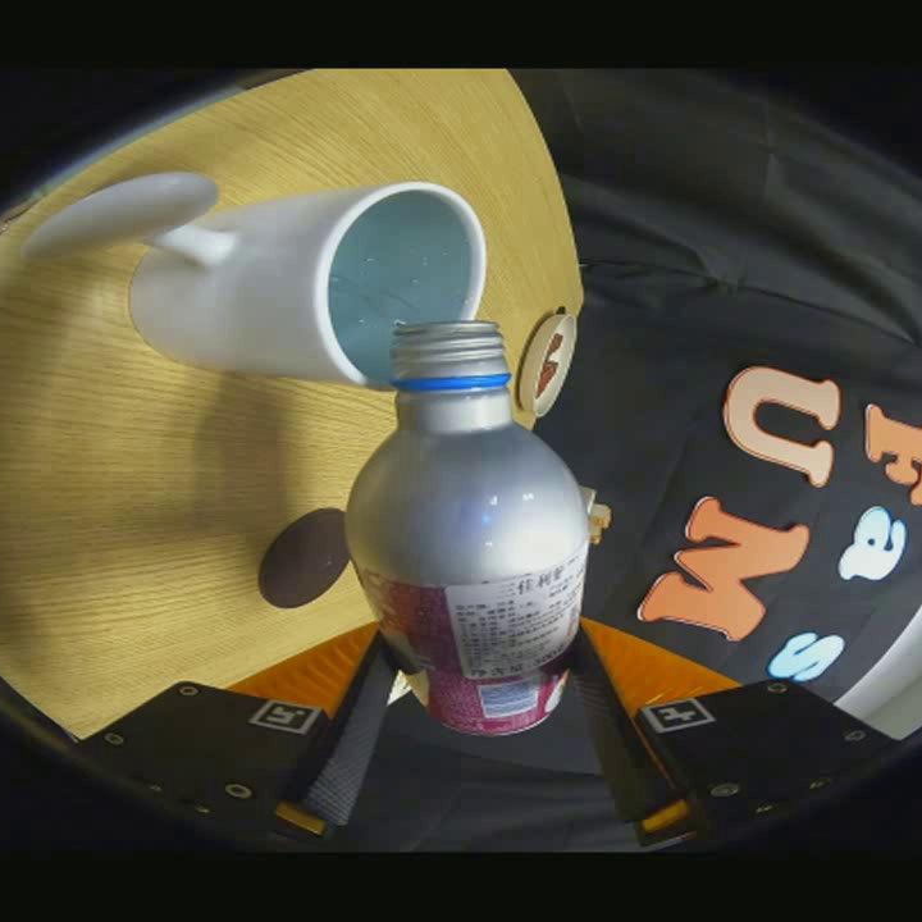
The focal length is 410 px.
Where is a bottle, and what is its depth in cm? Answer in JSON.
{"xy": [469, 542], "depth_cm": 9.2}
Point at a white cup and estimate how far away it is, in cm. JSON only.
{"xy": [275, 286], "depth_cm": 7.3}
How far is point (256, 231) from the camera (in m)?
0.071
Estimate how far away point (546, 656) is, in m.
0.116
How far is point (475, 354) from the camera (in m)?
0.093
